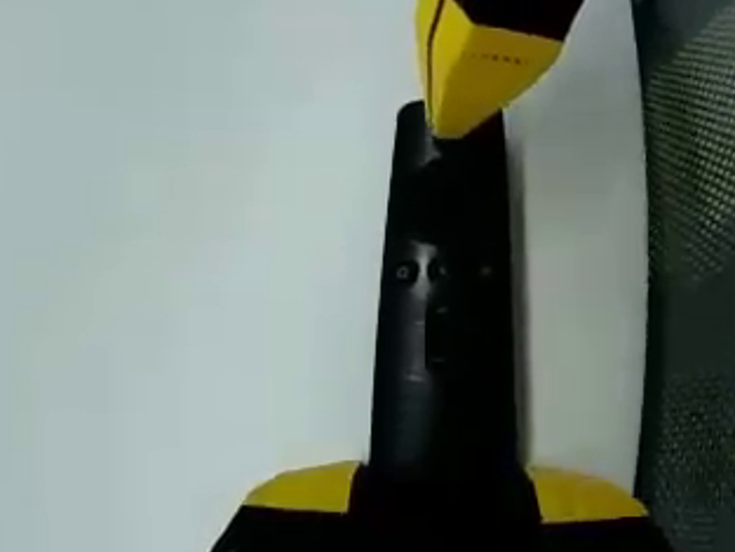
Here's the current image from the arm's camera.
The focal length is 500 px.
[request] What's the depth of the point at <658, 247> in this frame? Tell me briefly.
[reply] Estimated at 15.0 cm.
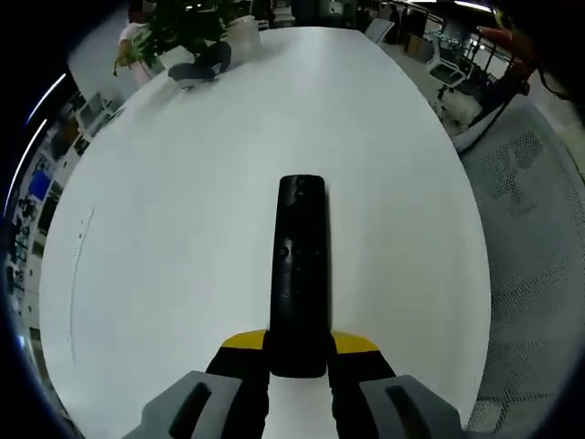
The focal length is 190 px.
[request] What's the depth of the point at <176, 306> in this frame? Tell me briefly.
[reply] Estimated at 13.3 cm.
